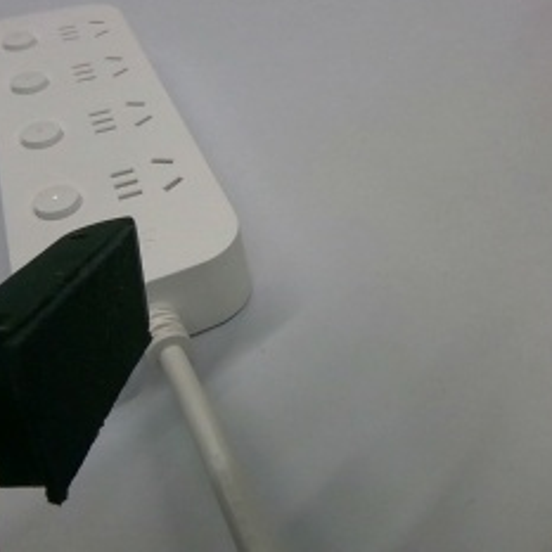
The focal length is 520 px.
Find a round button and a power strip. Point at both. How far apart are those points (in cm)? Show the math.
Round button: pixel (58, 200), depth ≈ 16.8 cm
Power strip: pixel (100, 157), depth ≈ 18.7 cm
Gap across the image ≈ 1.9 cm
Depth gap = 18.7 − 16.8 = 1.9 cm
Total distance = √(gap across the image² + depth gap²) = √(1.9² + 1.9²) = 2.7 cm
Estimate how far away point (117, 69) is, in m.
0.230
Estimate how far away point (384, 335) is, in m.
0.173
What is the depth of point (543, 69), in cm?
29.2
